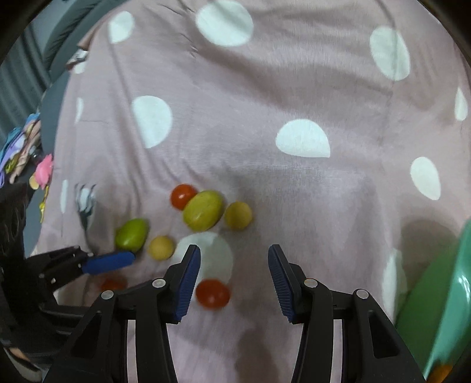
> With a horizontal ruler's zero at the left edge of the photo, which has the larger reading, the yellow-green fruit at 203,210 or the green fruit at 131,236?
the yellow-green fruit
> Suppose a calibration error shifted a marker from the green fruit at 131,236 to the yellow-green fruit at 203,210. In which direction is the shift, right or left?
right
